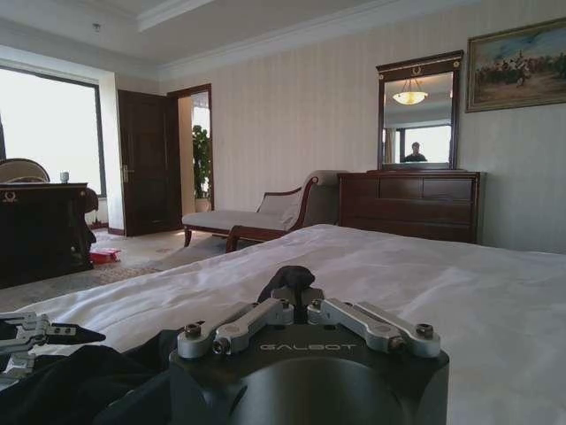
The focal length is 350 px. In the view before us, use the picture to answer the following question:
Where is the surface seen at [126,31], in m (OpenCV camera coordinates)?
(-1.669, -2.009, 3.753)

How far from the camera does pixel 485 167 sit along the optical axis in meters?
2.853

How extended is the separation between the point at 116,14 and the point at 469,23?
3.371 metres

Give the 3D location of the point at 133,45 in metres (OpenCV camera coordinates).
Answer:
(-1.778, -2.058, 4.170)

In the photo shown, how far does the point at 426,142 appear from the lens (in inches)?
120.98

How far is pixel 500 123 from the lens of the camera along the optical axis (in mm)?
2763

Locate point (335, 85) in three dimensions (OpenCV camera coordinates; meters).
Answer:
(0.576, -1.328, 3.540)

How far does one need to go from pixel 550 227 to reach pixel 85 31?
15.838 feet

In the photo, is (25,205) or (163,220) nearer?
(25,205)

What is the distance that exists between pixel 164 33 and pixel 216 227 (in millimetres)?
2234

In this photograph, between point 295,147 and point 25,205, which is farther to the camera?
point 295,147

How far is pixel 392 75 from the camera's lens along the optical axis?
3.145 m

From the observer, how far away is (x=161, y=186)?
5.014m

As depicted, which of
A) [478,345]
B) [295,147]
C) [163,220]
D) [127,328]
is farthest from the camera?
[163,220]

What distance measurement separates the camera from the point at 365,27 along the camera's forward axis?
3.301 metres

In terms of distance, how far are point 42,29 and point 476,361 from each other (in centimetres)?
482.7

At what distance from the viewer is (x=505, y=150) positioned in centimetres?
275.9

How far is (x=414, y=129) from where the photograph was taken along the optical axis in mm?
3119

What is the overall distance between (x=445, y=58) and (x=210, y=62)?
287.4cm

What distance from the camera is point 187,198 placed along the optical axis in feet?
17.742

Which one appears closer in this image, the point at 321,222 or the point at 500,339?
the point at 500,339

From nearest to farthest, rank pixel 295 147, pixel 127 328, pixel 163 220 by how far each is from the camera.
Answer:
pixel 127 328
pixel 295 147
pixel 163 220

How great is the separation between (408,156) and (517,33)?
3.929ft
